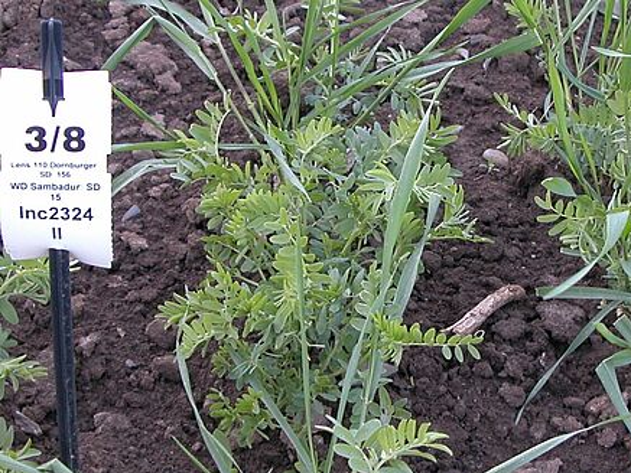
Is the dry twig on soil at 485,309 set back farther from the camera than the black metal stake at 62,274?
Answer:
Yes.
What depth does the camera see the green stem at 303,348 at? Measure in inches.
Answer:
44.8 inches.
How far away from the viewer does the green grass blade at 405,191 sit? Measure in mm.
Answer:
1123 millimeters.
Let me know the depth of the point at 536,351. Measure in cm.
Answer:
134.9 centimeters.
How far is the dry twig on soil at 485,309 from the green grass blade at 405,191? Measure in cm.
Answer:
26.6 centimeters.
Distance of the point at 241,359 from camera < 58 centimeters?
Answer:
No.
